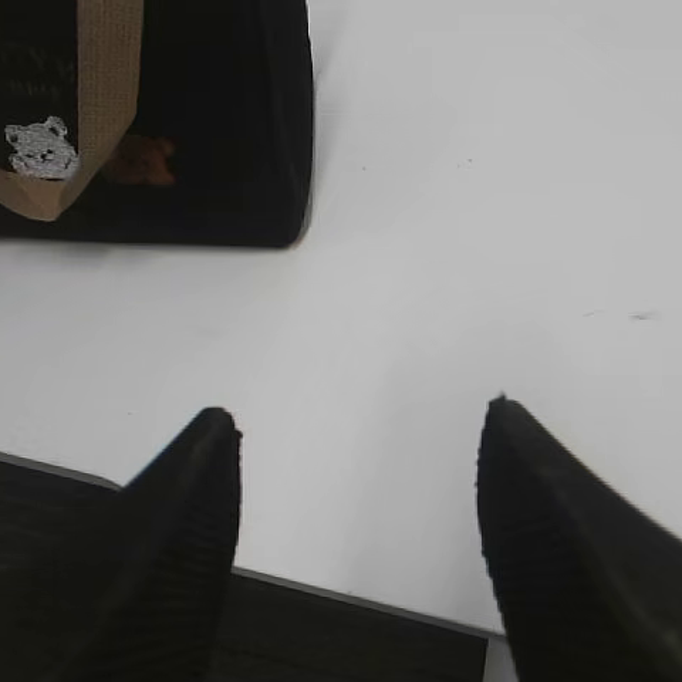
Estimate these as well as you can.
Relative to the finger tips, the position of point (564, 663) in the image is lower.
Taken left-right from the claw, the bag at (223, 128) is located 0.062 metres left.
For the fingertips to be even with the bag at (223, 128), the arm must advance 0.246 metres.
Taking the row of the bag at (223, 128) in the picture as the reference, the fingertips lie below it.
